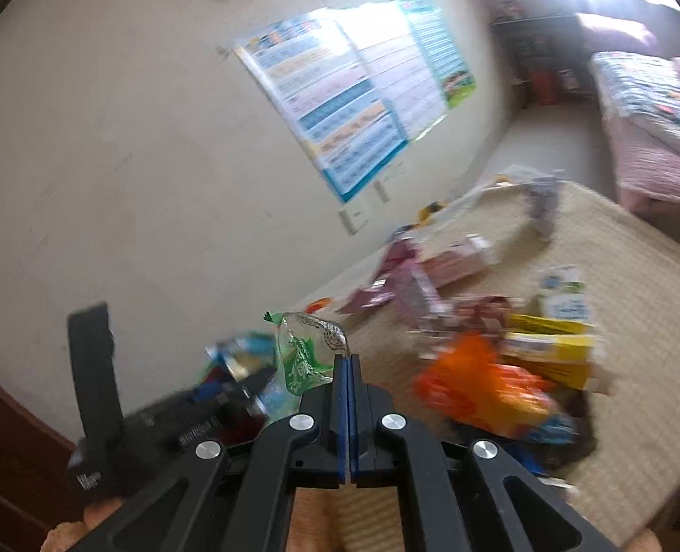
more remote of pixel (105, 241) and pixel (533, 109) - pixel (533, 109)
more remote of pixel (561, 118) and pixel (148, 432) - pixel (561, 118)
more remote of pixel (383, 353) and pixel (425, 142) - pixel (425, 142)
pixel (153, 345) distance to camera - 0.583 m
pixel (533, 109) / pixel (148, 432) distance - 2.550 m
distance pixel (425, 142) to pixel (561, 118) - 1.334 m
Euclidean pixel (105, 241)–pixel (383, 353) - 0.595 m
